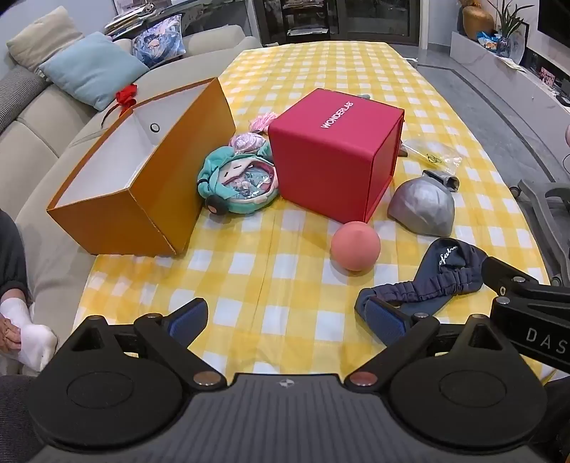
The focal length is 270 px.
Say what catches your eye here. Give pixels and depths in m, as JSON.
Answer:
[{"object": "teal plush", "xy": [237, 185], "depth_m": 0.356}, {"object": "red box", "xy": [331, 153], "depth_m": 0.248}, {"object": "worktop", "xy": [271, 221], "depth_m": 0.338}, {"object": "silver pouch", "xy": [422, 207], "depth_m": 0.283}, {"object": "pink ball", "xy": [355, 246], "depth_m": 0.259}, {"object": "open orange box", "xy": [132, 185], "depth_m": 0.232}]

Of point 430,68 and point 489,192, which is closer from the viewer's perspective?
point 489,192

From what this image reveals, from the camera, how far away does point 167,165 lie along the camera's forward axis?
0.937 feet

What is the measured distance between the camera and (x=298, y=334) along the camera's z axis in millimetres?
254

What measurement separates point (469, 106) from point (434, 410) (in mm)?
1841

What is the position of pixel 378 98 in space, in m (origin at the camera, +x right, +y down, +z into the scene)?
(0.208, -0.316, 0.513)

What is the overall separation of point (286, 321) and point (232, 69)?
845 millimetres

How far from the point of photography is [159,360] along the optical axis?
6.8 centimetres

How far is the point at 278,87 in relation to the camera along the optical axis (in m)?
0.603

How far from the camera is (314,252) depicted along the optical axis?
1.002ft

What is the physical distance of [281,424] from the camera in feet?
0.152

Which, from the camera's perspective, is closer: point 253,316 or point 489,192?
point 253,316

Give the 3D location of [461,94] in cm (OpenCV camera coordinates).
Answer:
(120.3, -98.9, 132.5)

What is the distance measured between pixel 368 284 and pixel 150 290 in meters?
0.261

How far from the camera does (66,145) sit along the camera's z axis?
75.1cm

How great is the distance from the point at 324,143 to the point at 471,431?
9.82 inches

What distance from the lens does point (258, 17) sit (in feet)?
6.452

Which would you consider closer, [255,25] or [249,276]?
[249,276]
